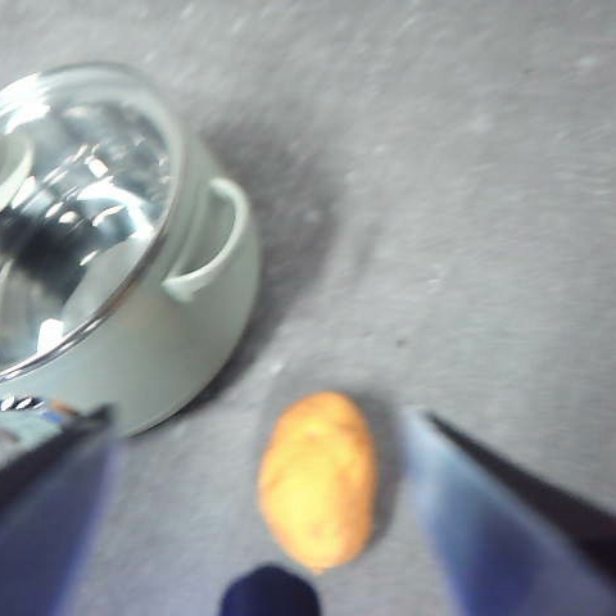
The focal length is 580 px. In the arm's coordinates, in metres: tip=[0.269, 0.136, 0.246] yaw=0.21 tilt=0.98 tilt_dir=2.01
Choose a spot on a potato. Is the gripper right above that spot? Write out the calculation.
Potato: at (318, 479)
Going straight down, the gripper lands at: (393, 572)
Error right in the picture ≈ -0.027 m
Error up in the picture ≈ 0.037 m
Picture right, in the arm's axes = (cos(yaw), sin(yaw)) = (cos(0.21), sin(0.21)) = (0.978, 0.208)
Picture up, in the arm's axes = (-sin(yaw), cos(yaw)) = (-0.208, 0.978)
Move = error right × picture right + error up × picture up = -0.027 × (0.978, 0.208) + 0.037 × (-0.208, 0.978) = (-0.034, 0.031) m
Target = tip + move = (0.269, 0.136) + (-0.034, 0.031) = (0.235, 0.167) m
Distance to move = √((-0.034)² + 0.031²) = 0.046 m
Lined up (within 0.02 m)? 0.046 ≥ 0.02, so no
